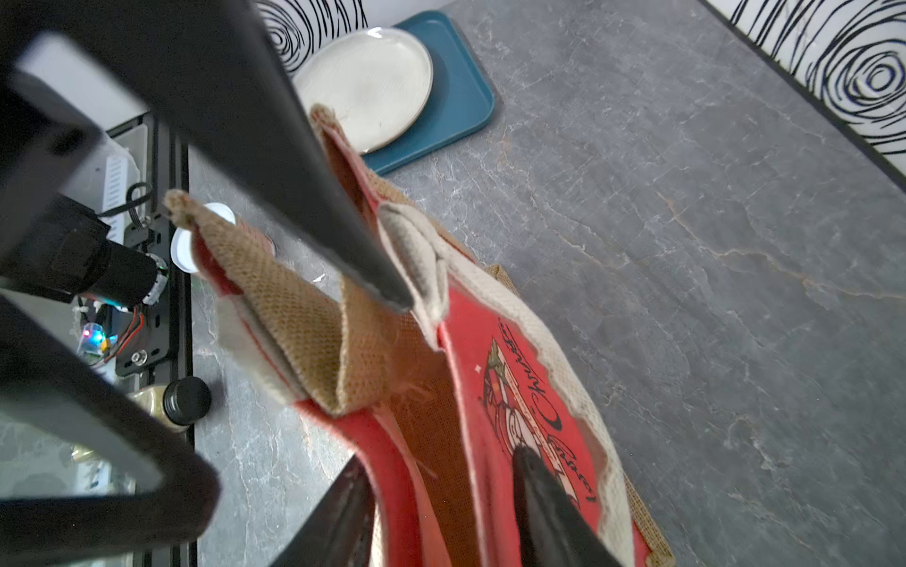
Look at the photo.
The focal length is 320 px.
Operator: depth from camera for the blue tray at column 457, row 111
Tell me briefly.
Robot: Around 39.6 cm.
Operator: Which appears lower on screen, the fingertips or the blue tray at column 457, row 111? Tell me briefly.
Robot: In the image, the fingertips appear lower than the blue tray at column 457, row 111.
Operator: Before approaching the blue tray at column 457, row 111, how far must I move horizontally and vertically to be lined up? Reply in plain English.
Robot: Needs 1.3 cm right and 8.9 cm up to point at the blue tray at column 457, row 111.
